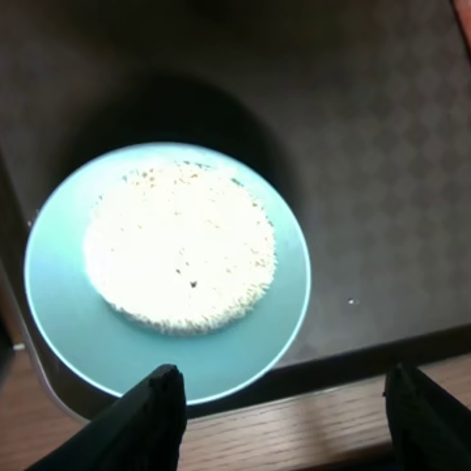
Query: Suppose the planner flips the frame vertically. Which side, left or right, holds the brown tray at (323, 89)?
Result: right
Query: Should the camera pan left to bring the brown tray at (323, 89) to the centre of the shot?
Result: no
